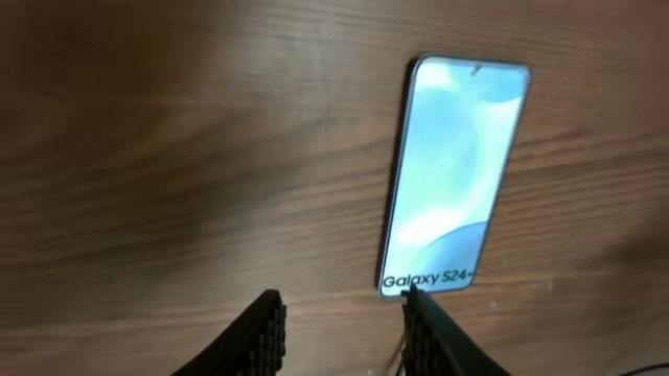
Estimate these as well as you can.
In gripper-forward terms, how far away is the phone at x=450, y=178 from the tips in cm? Leave out the unit.

12.3

Is the arm lined up on the phone at x=450, y=178, give or take 5 cm? Answer yes or no.

no

